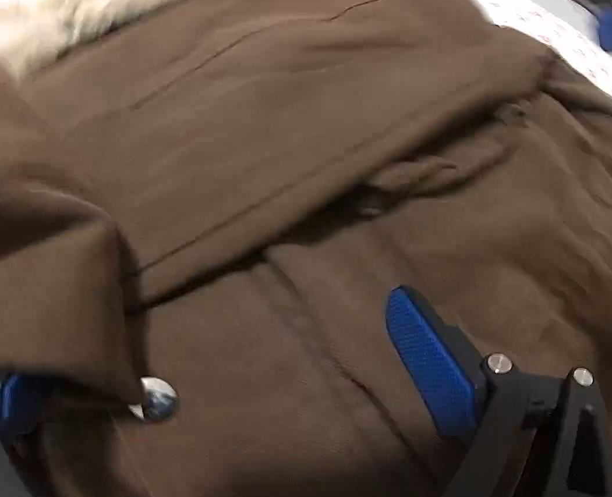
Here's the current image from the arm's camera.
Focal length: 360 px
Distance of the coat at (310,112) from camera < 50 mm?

No

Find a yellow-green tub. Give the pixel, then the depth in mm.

Yellow-green tub not found

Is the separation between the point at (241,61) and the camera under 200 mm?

Yes

